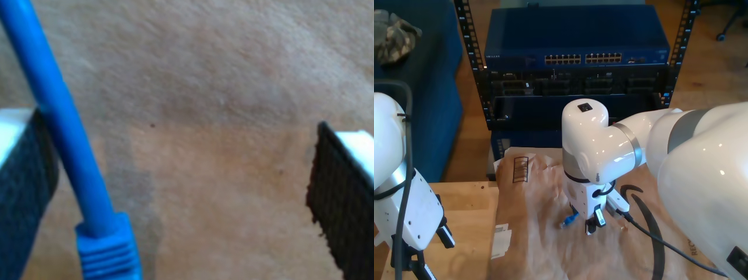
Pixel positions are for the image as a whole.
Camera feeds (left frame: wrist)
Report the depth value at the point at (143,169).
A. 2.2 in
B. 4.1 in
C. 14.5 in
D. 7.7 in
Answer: B
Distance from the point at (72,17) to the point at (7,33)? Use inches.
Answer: 0.7 in
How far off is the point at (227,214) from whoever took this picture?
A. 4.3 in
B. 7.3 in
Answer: A
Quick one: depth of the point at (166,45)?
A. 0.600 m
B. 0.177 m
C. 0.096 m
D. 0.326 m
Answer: C
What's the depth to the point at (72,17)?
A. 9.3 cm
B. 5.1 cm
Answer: A
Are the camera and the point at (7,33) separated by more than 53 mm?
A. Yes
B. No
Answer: A
